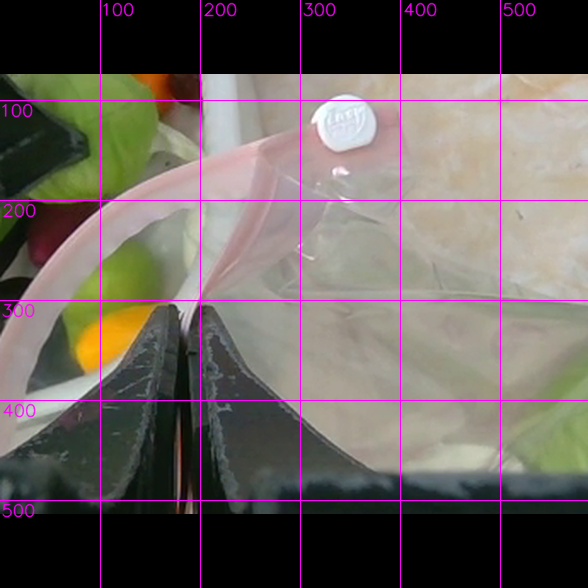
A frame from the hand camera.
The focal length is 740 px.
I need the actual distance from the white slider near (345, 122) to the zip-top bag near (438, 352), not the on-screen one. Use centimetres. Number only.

22.3

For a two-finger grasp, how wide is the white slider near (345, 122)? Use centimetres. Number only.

1.6

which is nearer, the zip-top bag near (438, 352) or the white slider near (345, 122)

white slider

